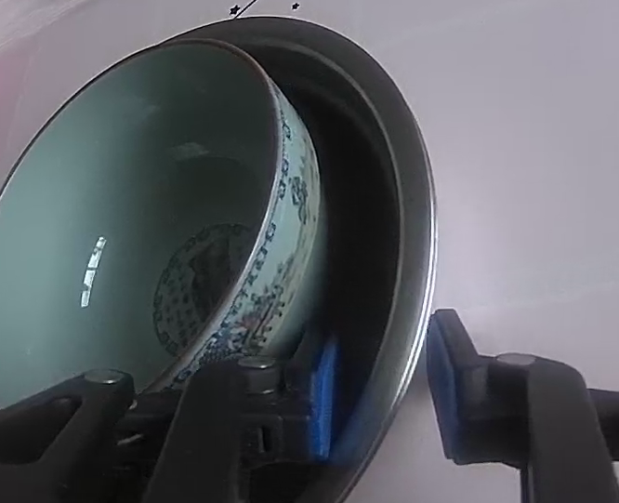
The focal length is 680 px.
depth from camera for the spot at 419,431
170mm
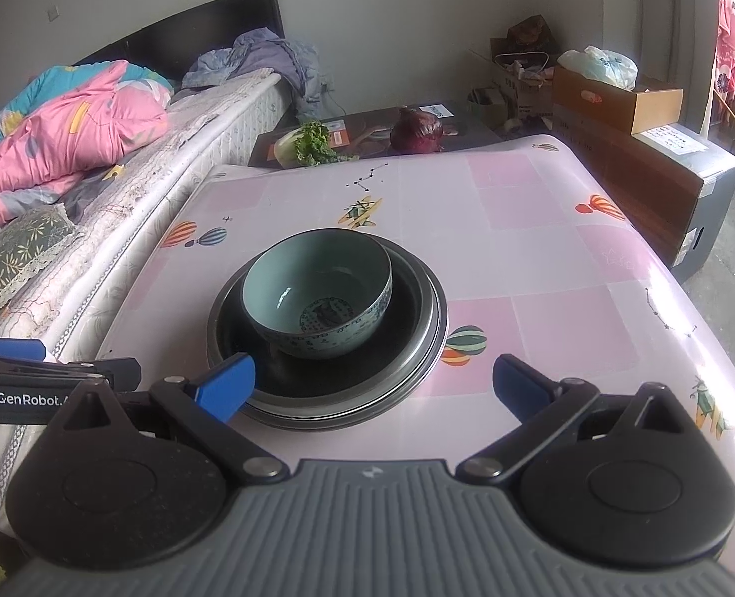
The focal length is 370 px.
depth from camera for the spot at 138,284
435mm
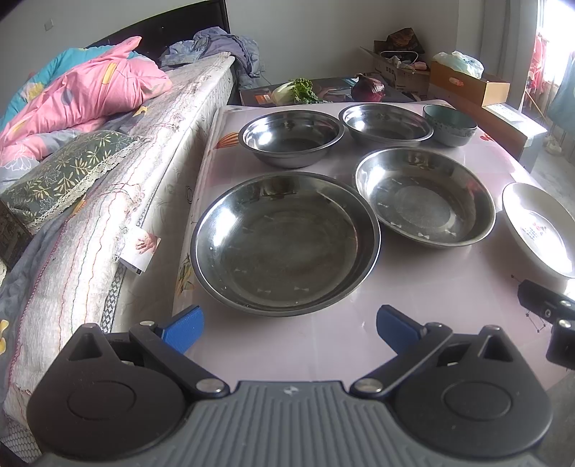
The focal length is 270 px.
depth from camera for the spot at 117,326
286mm
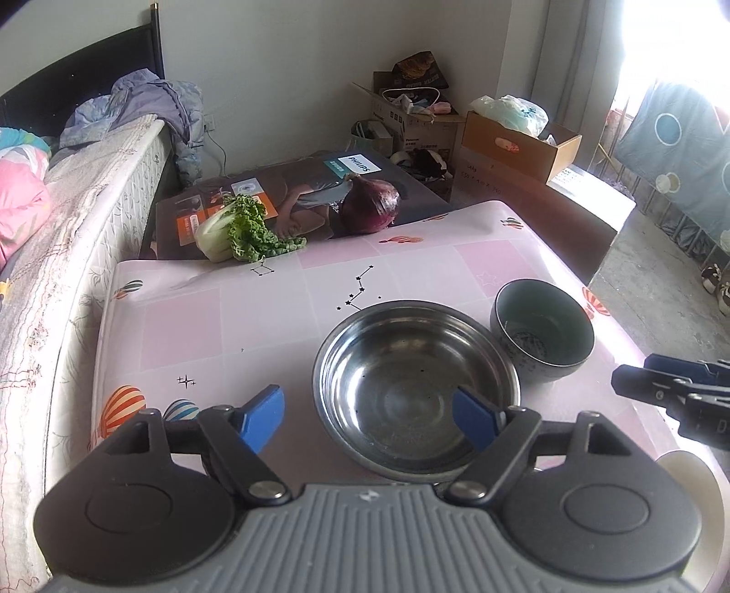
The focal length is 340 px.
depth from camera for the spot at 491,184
960mm
